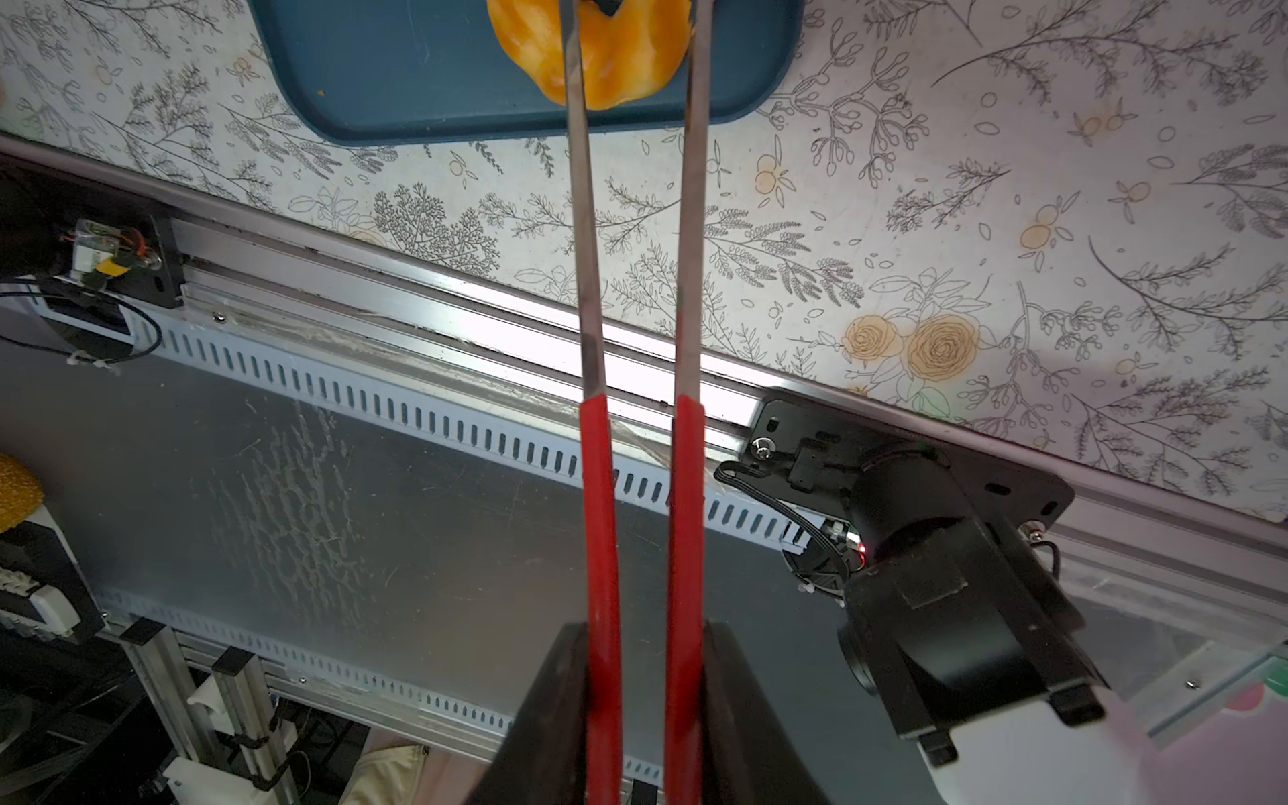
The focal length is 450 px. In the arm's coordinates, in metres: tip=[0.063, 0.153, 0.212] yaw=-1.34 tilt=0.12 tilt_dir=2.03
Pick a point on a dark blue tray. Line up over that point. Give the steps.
Dark blue tray: at (391, 71)
Where the gripper would land: (637, 656)
Offset right in the picture ≈ -0.159 m
Offset up in the picture ≈ 0.120 m
Picture right, in the arm's axes = (cos(yaw), sin(yaw)) = (cos(-1.34), sin(-1.34)) = (0.229, -0.973)
Picture up, in the arm's axes = (-sin(yaw), cos(yaw)) = (0.973, 0.229)
Move = offset right × picture right + offset up × picture up = -0.159 × (0.229, -0.973) + 0.120 × (0.973, 0.229) = (0.080, 0.182) m
Target = tip + move = (0.063, 0.153) + (0.080, 0.182) = (0.143, 0.335) m
Length of the move = √(0.080² + 0.182²) = 0.199 m
Already lined up (within 0.02 m)? 0.199 ≥ 0.02, so no
